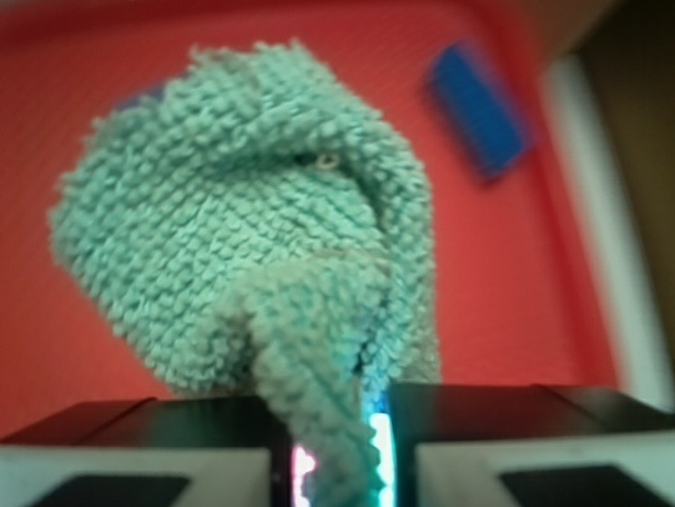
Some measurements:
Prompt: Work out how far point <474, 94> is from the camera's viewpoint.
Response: 22.9 cm

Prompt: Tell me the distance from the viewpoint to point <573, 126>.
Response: 25.9 cm

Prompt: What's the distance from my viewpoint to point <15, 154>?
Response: 19.4 cm

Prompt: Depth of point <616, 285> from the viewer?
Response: 24.3 cm

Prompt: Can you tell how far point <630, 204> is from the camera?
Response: 25.7 cm

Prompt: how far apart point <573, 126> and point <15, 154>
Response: 31.8 cm

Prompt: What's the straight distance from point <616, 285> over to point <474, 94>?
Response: 14.2 cm

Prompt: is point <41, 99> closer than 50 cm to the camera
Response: Yes

